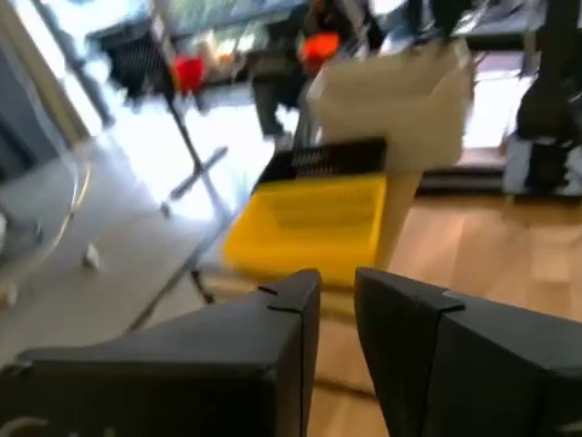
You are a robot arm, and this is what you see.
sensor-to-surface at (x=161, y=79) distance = 237 cm
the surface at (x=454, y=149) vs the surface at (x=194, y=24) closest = the surface at (x=454, y=149)
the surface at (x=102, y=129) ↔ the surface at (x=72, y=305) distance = 300 cm
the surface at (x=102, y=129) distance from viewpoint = 469 cm
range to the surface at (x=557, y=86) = 54 cm
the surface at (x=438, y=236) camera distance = 65 cm
